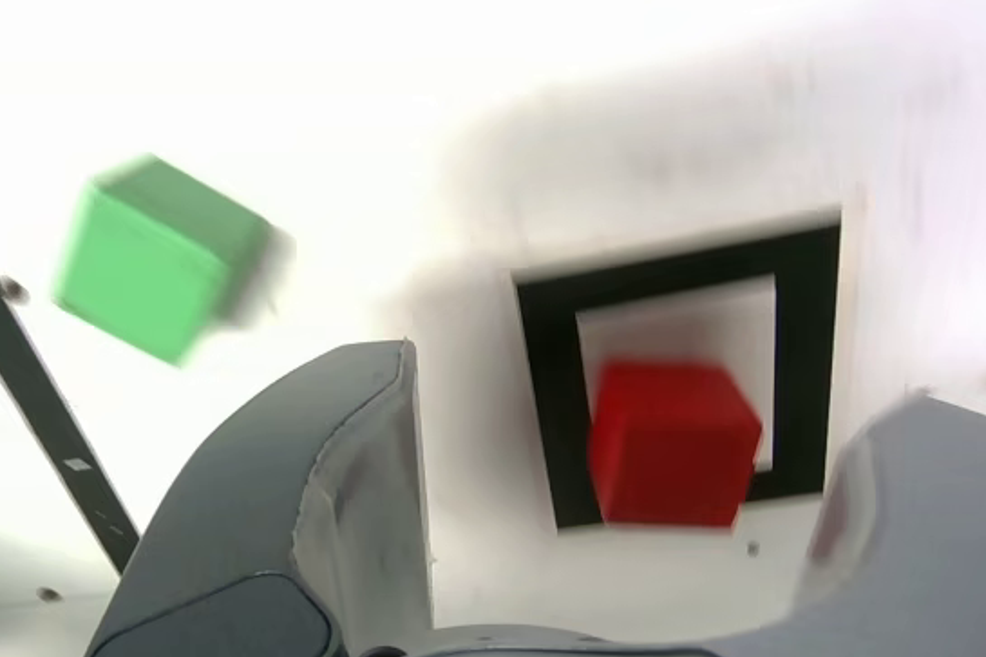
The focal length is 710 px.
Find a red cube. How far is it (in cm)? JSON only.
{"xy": [670, 444], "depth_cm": 20.7}
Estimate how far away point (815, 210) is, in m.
0.208
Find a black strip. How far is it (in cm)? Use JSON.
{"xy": [31, 415], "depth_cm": 26.8}
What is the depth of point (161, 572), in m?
0.077
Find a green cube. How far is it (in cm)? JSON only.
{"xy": [158, 257], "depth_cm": 18.9}
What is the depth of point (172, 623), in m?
0.071
